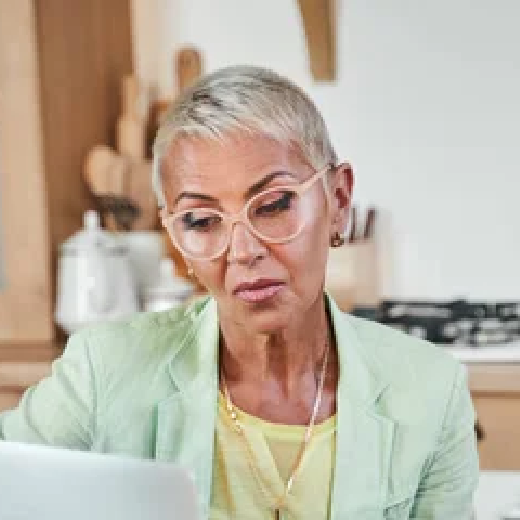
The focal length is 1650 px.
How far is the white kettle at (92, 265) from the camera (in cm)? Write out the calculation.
Edge pixels: (93, 209), (93, 324)
Actual size ≈ 22.2 cm
Size in the image = 324 - 209 = 115 px
Depth = focal length × actual size / size in the image = 1650 × 22.2 / 115 = 318.5 cm
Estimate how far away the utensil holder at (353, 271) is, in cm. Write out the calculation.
Edge pixels: (351, 243), (351, 310)
Actual size ≈ 13.2 cm
Size in the image = 310 - 243 = 67 px
Depth = focal length × actual size / size in the image = 1650 × 13.2 / 67 = 325.1 cm
